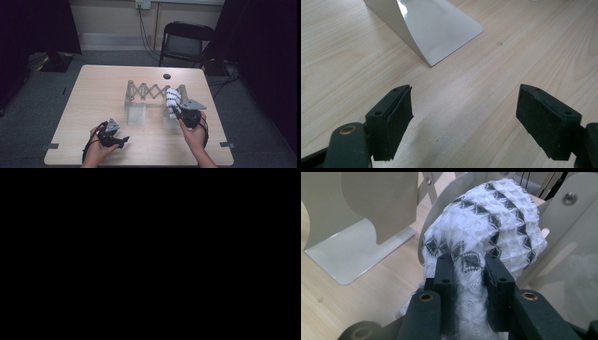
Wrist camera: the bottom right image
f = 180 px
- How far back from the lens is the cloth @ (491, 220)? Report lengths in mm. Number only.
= 97
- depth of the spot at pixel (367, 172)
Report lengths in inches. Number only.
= 6.4
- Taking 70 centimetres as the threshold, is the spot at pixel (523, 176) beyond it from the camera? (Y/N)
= Y.
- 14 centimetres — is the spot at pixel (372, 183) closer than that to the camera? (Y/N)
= N.
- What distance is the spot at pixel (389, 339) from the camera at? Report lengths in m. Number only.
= 0.059
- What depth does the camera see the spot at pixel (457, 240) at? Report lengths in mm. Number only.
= 96
